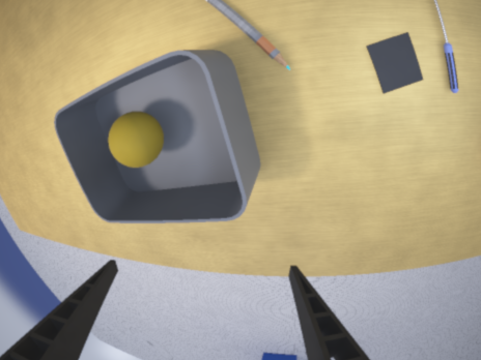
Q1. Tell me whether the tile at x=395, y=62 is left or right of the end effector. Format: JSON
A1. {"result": "right"}

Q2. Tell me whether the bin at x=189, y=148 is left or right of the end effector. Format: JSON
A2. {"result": "left"}

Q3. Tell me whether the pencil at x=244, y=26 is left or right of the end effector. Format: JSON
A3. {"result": "right"}

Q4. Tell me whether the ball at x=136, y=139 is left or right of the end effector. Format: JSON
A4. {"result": "left"}

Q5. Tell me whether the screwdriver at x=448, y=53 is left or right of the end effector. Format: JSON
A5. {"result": "right"}

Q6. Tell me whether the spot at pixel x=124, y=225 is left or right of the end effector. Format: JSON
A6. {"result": "left"}

